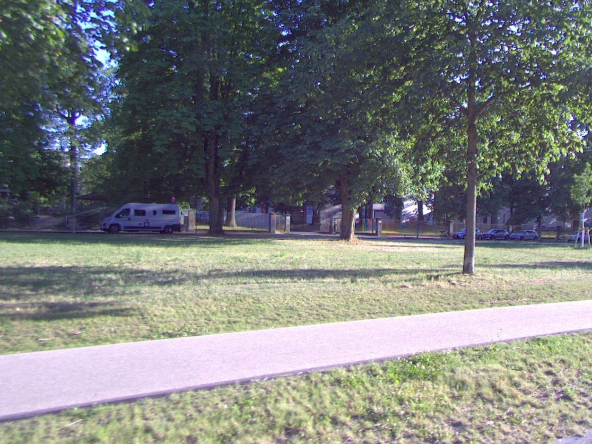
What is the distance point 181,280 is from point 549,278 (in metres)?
8.21

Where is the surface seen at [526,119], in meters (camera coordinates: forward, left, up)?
(11.59, -5.98, 2.55)

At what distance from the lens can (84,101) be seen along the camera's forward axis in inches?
294

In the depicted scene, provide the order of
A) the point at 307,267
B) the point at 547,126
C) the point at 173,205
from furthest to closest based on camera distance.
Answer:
1. the point at 173,205
2. the point at 307,267
3. the point at 547,126

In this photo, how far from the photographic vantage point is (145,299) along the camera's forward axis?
7015mm

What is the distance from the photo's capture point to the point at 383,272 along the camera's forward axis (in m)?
10.7

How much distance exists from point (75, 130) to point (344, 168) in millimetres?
53242

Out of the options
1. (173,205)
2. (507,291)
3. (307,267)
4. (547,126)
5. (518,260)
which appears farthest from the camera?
(173,205)

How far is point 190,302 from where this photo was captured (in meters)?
6.95

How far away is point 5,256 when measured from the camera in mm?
11959

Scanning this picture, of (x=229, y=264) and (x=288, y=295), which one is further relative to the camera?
(x=229, y=264)

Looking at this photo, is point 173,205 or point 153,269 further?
point 173,205

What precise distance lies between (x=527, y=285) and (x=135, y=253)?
405 inches

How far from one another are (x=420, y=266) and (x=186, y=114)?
16.3 m

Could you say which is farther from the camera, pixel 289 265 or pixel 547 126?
pixel 289 265

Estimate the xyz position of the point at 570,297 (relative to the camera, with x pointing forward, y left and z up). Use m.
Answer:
(8.75, -5.45, -1.43)

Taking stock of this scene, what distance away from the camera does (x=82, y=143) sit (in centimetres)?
6614

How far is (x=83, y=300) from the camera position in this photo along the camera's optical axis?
6.79m

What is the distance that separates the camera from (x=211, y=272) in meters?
10.6

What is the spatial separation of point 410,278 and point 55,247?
35.4 feet

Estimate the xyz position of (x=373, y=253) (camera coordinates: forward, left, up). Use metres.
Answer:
(17.24, -2.93, -1.13)

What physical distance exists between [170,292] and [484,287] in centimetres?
589

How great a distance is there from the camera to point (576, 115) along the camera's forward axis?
856 cm
